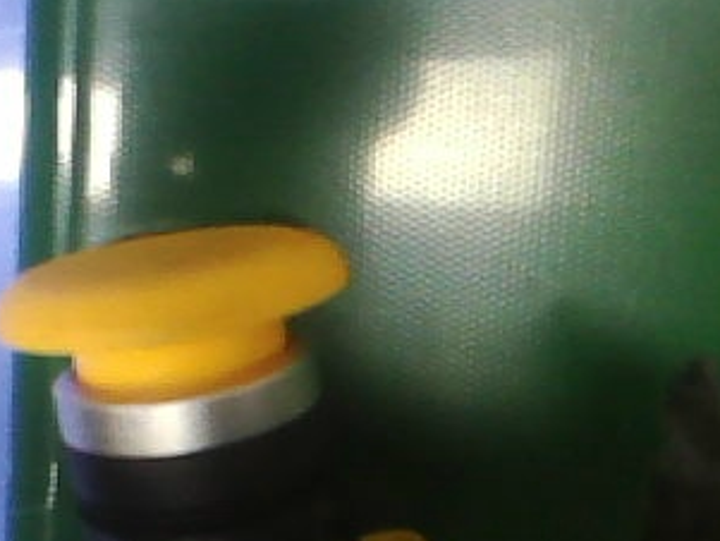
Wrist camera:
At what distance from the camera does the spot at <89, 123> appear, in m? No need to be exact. Approximately 0.15 m.
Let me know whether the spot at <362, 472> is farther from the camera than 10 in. No.
